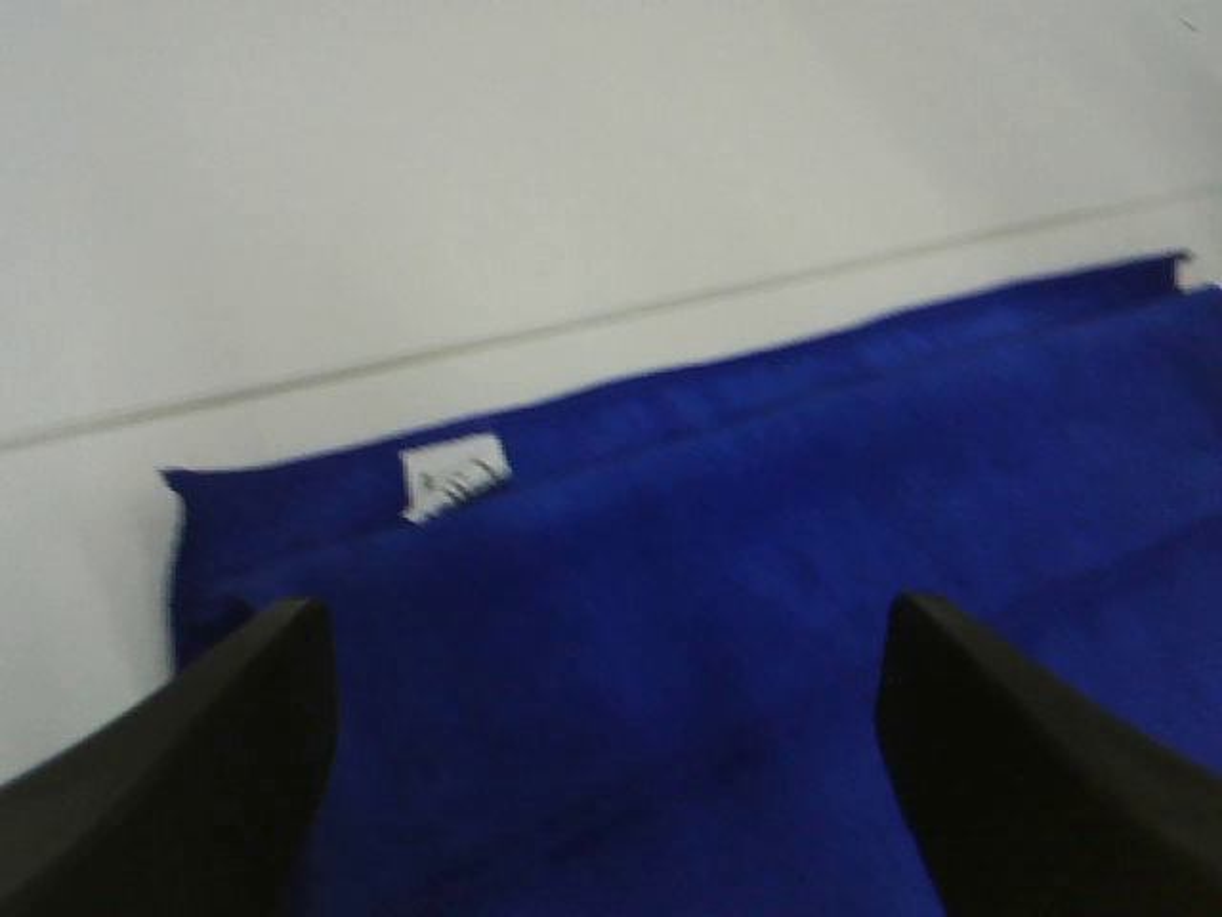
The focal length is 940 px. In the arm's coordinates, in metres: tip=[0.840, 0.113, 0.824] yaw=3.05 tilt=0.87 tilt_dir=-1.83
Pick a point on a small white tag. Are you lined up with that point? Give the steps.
Small white tag: pixel (447, 472)
Spot straight below the gripper: (503, 770)
Gap right in the image ≈ -0.018 m
Gap up in the image ≈ 0.073 m
Image right, in the arm's axes = (cos(yaw), sin(yaw)) = (cos(3.05), sin(3.05)) = (-0.996, 0.091)
Image up, in the arm's axes = (-sin(yaw), cos(yaw)) = (-0.091, -0.996)
Move = gap right × image right + gap up × image up = -0.018 × (-0.996, 0.091) + 0.073 × (-0.091, -0.996) = (0.011, -0.074) m
Goal = tip + move = (0.840, 0.113) + (0.011, -0.074) = (0.851, 0.039) m
Length of the move = √(0.011² + (-0.074)²) = 0.075 m
Lined up (within 0.02 m)? 0.075 ≥ 0.02, so no
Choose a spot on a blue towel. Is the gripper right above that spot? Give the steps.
Blue towel: pixel (608, 669)
Spot straight below the gripper: (503, 770)
Gap right in the image ≈ 0.024 m
Gap up in the image ≈ 0.023 m
Image right, in the arm's axes = (cos(yaw), sin(yaw)) = (cos(3.05), sin(3.05)) = (-0.996, 0.091)
Image up, in the arm's axes = (-sin(yaw), cos(yaw)) = (-0.091, -0.996)
Move = gap right × image right + gap up × image up = 0.024 × (-0.996, 0.091) + 0.023 × (-0.091, -0.996) = (-0.026, -0.021) m
Goal = tip + move = (0.840, 0.113) + (-0.026, -0.021) = (0.814, 0.092) m
Length of the move = √((-0.026)² + (-0.021)²) = 0.033 m
Lined up (within 0.02 m)? 0.033 ≥ 0.02, so no
